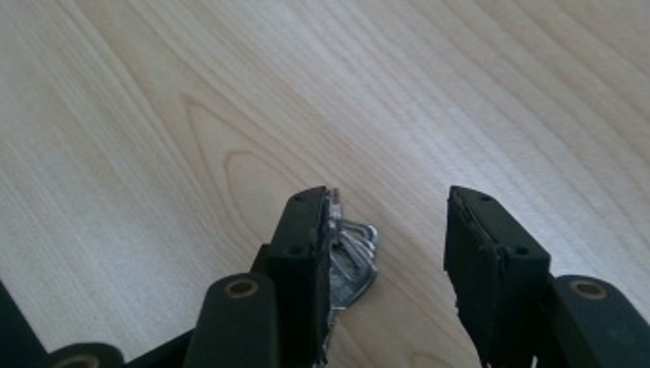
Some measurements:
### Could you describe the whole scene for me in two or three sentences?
The view looks down at a light surface with a wood-grain pattern running diagonally across it. Two black gripper fingers reach in from the bottom edge with a gap between them. Some shiny metal keys lie beside the left finger, which hides part of them.

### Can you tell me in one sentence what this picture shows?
A black two-fingered gripper is open above a pale wood-grain surface, with a small bunch of silvery keys partly hidden behind its left finger.

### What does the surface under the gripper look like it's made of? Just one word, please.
Wood

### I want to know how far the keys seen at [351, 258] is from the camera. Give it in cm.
14.6 cm.

